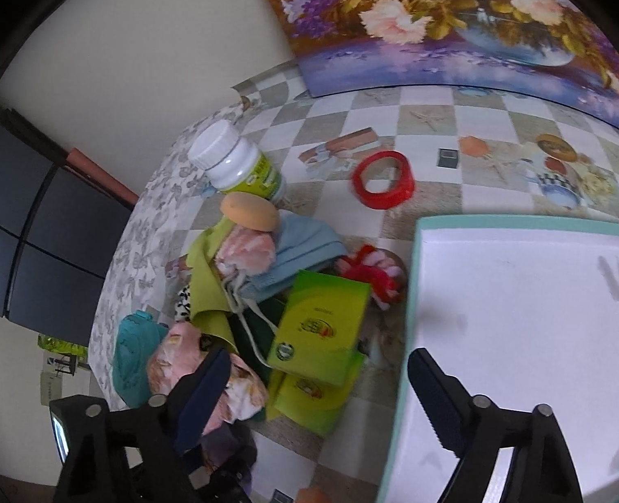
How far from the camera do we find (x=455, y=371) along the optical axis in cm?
12.6

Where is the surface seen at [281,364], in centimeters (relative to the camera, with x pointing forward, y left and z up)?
(13.1, 1.6, -6.3)

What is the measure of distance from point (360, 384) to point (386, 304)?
5.9 centimetres

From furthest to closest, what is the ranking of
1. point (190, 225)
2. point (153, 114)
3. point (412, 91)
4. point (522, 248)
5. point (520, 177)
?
point (153, 114), point (190, 225), point (412, 91), point (520, 177), point (522, 248)

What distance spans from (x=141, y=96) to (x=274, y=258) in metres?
0.757

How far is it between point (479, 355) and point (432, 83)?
0.317 m

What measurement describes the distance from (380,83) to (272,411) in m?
0.390

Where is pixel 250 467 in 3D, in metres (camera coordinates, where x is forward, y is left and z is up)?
(0.152, 0.053, -0.182)

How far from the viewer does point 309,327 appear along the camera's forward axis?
137 millimetres

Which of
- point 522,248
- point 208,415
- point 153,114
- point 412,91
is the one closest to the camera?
point 208,415

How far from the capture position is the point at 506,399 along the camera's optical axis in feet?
0.328

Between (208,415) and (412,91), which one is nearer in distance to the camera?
(208,415)

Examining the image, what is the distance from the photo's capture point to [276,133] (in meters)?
0.336

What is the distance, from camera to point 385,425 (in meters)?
0.132

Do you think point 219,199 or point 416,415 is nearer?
point 416,415

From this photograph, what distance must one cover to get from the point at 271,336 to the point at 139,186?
4.655ft

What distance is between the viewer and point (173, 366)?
0.405 feet

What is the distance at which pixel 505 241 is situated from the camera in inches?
5.56

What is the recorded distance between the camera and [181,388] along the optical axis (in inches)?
2.76

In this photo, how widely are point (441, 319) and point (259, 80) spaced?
46.9 cm

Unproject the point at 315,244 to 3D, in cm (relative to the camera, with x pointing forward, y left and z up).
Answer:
(18.8, -0.5, 0.5)

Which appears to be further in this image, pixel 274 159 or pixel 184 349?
pixel 274 159

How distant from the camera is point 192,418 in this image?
6.4 centimetres
